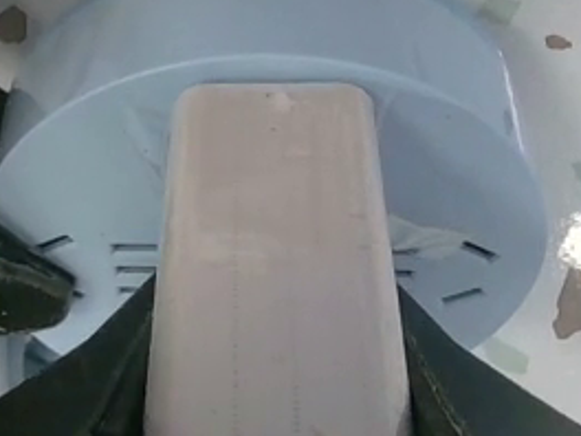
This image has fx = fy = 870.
[INFO] estimated depth of the surface at x=56, y=426: 8 cm.
[INFO] estimated depth of the surface at x=108, y=401: 9 cm.
[INFO] estimated depth of the surface at x=467, y=155: 13 cm.
[INFO] estimated depth of the surface at x=71, y=23: 14 cm.
[INFO] estimated depth of the surface at x=205, y=263: 10 cm.
[INFO] estimated depth of the surface at x=201, y=230: 11 cm.
[INFO] depth of the surface at x=307, y=236: 11 cm.
[INFO] distance the surface at x=108, y=401 to the surface at x=205, y=263: 2 cm.
